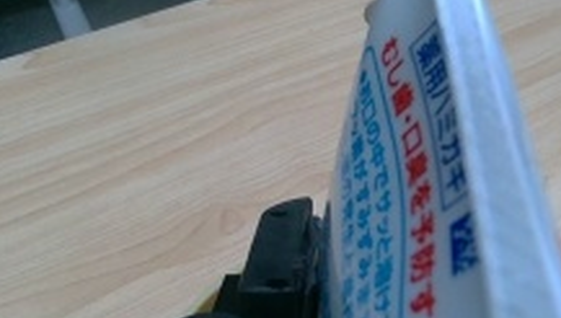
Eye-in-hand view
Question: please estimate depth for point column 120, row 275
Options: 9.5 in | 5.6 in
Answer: 9.5 in

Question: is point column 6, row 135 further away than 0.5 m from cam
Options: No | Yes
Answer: No

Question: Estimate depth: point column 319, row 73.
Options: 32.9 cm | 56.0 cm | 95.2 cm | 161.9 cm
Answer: 32.9 cm

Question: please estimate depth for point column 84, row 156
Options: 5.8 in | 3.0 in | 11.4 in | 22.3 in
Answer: 11.4 in

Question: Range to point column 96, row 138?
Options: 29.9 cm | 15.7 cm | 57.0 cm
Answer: 29.9 cm

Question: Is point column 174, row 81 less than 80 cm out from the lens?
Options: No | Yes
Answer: Yes

